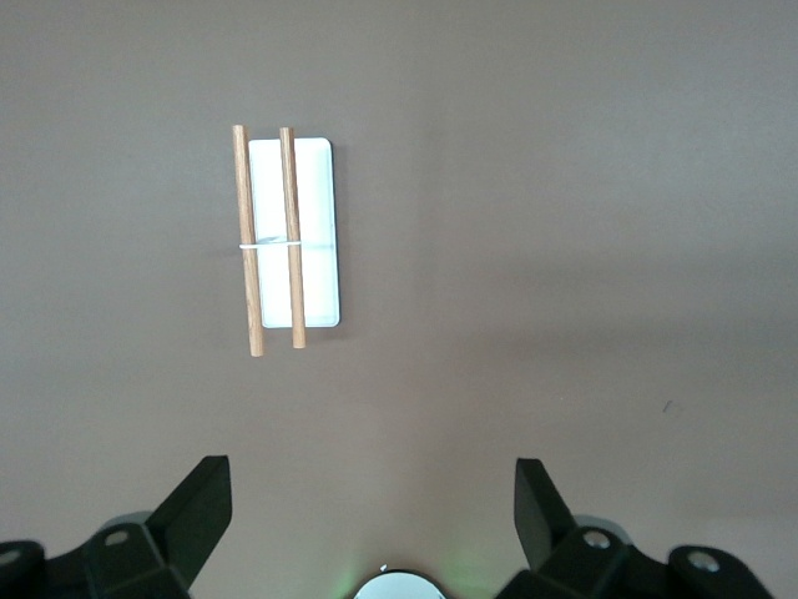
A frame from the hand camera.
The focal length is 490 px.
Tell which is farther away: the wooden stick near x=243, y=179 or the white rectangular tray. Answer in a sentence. I think the white rectangular tray.
